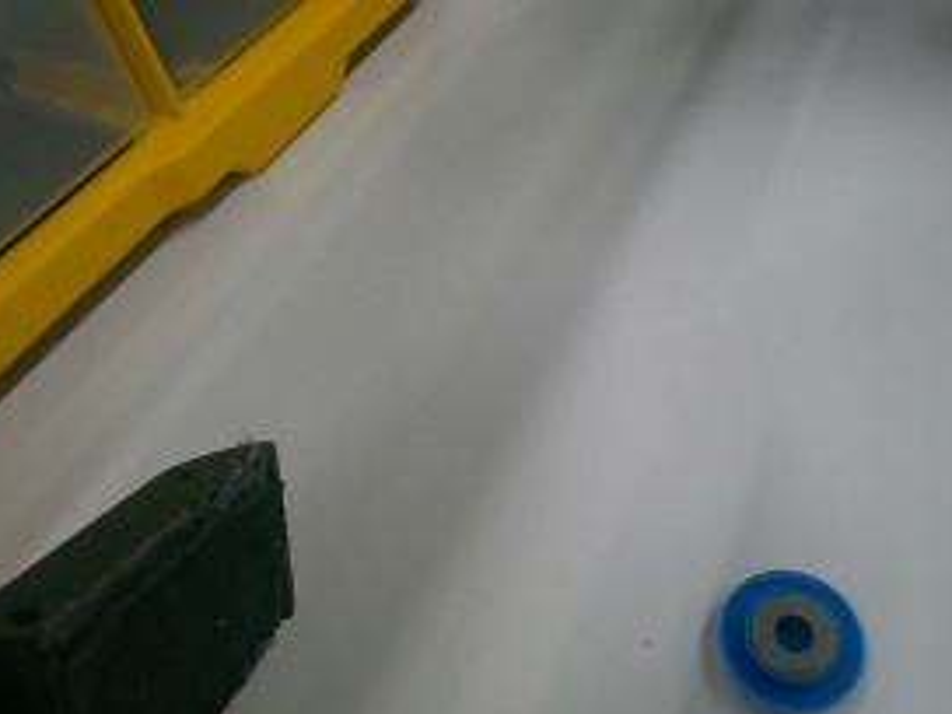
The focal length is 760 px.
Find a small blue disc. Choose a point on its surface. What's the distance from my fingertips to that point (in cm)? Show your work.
Where the fingertips would meet: at (656, 470), depth ≈ 11.4 cm
Small blue disc: at (789, 621), depth ≈ 15.6 cm
Forward = object depth − fingertip depth = 15.6 − 11.4 = 4.2 cm
Right of the fingertips ≈ 3.1 cm
Down from the fingertips ≈ 3.4 cm
Distance = √(forward² + right² + down²) = √(4.2² + 3.1² + 3.4²) = 6.2 cm
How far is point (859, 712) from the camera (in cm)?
15.2
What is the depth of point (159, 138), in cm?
21.3
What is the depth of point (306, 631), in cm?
16.1
